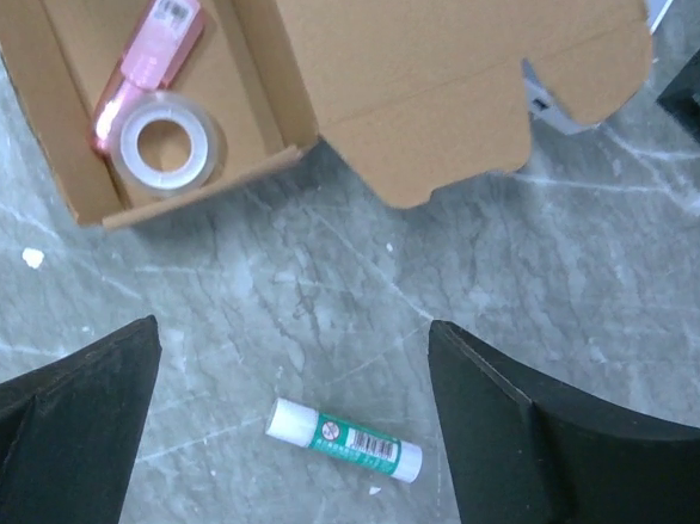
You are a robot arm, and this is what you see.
If every pixel's x were replaced by width minus x, which side would the tape roll land on, right or left?
[A] right [B] left
-> A
To slip past the tape roll without contact, should the gripper travel along the right or left part of the frame?
[A] left [B] right
-> B
Without any mirroring error, which side of the gripper does the pink translucent tube show up on in the camera image, right or left?
[A] right [B] left
-> B
Which answer, left or right, is the mistaken side of the gripper where the pink translucent tube sits in the camera view?
[A] left [B] right
-> B
